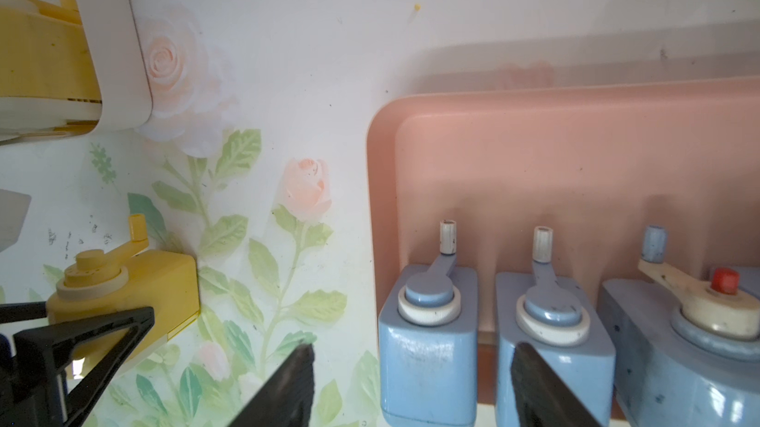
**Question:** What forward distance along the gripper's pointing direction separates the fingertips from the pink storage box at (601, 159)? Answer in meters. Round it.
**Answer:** 0.12

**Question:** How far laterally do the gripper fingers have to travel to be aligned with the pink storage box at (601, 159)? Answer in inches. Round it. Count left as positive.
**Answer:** -5

